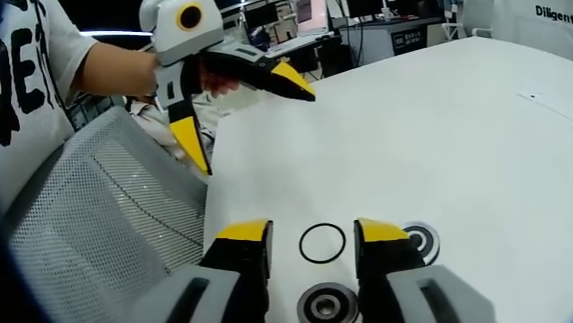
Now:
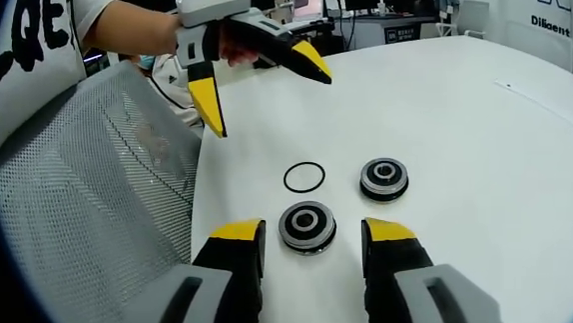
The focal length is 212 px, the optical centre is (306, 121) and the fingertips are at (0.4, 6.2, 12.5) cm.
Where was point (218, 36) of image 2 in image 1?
[198, 69]
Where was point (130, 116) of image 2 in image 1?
[127, 167]
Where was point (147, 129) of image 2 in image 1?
[148, 178]
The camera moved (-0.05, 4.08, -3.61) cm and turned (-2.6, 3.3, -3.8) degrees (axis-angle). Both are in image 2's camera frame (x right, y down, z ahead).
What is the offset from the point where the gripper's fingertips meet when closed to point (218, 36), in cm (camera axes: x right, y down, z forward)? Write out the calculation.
Match in image 1: (198, 69)
Lens distortion: too large to triangulate
Depth: about 21.2 cm
Right of the camera: about -10.1 cm
Down from the camera: about -9.6 cm
Offset = (right, down, depth) - fingertips = (-10.1, -9.6, 21.2) - (0.4, 6.2, 12.5) = (-10.5, -15.8, 8.7) cm
Between the fingers? no
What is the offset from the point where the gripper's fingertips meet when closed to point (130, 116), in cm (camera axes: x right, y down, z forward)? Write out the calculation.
Match in image 1: (127, 167)
Lens distortion: too large to triangulate
Depth: about 20.3 cm
Right of the camera: about -22.9 cm
Down from the camera: about -0.6 cm
Offset = (right, down, depth) - fingertips = (-22.9, -0.6, 20.3) - (0.4, 6.2, 12.5) = (-23.3, -6.8, 7.8) cm
Between the fingers? no
